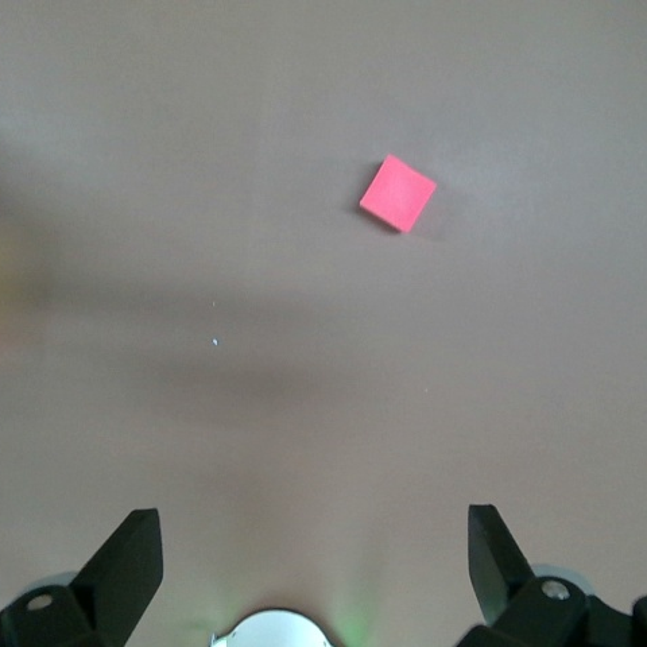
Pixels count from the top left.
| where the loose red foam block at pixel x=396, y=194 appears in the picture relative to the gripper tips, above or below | above |
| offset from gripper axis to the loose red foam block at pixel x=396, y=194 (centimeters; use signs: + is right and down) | [6, -15] |
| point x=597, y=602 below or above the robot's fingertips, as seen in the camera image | below |
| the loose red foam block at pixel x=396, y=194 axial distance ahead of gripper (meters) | 0.41 |
